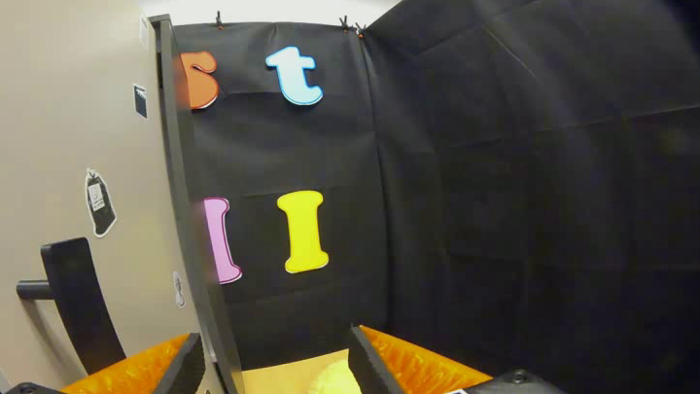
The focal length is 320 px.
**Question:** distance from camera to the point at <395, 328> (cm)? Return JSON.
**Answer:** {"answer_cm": 113.9}

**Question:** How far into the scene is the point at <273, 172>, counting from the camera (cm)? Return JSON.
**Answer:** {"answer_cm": 97.2}

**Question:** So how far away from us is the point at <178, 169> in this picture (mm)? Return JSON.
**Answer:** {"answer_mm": 360}

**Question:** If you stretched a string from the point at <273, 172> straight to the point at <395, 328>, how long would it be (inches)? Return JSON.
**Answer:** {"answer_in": 32.3}

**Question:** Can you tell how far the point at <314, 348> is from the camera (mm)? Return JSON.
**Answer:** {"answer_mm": 1051}

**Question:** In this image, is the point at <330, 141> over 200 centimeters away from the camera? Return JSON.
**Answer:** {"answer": false}

